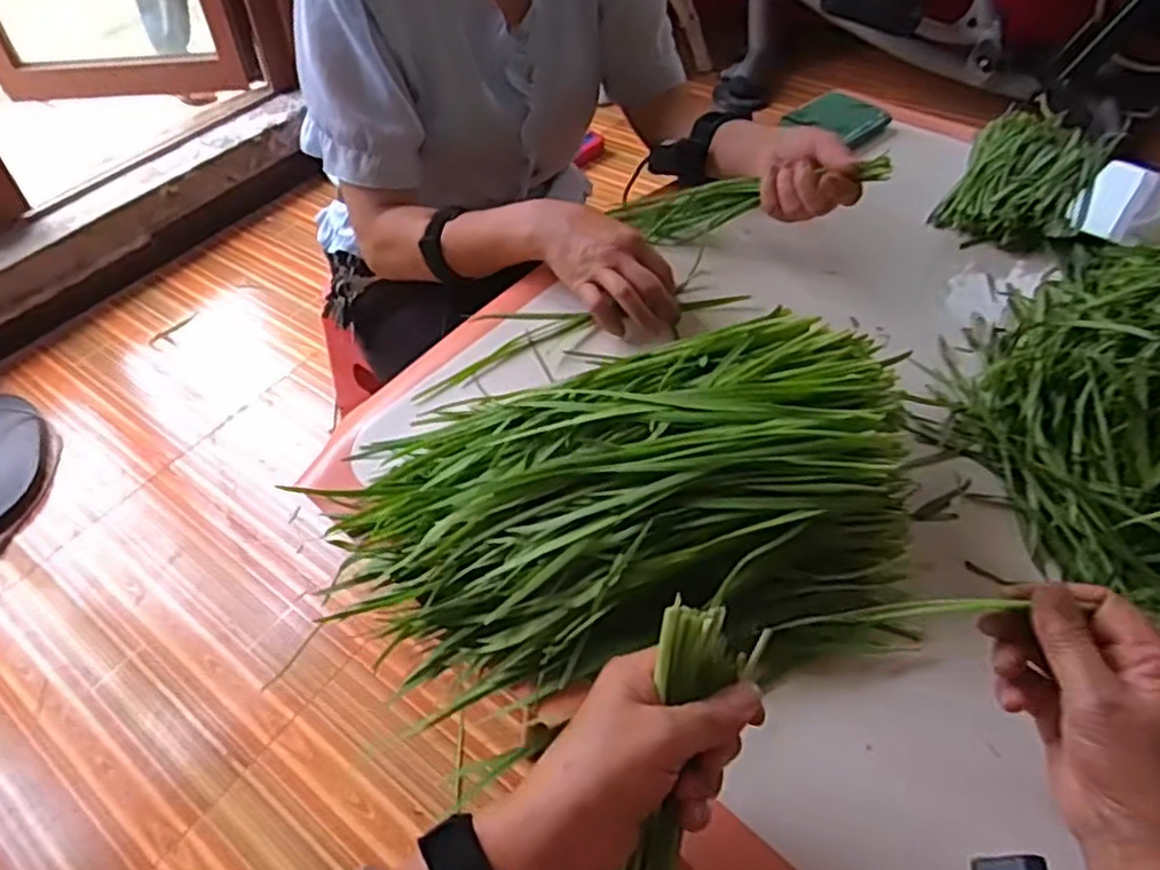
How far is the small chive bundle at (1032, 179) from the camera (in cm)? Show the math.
Opposite edges: (1040, 106), (974, 243)
Actual size ~ 15.1 cm
Apparent size = sqrt((1040 - 974)**2 + (243 - 106)**2) = 152 px
Focal length ~ 770 px
Depth = focal length * actual size / apparent size = 770 * 15.1 / 152 = 76.5 cm
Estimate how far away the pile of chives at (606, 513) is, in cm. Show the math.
Opposite edges: (327, 617), (908, 449)
Actual size ~ 39.1 cm
Apparent size = sqrt((908 - 327)**2 + (617 - 449)**2) = 605 px
Depth = focal length * actual size / apparent size = 770 * 39.1 / 605 = 49.8 cm
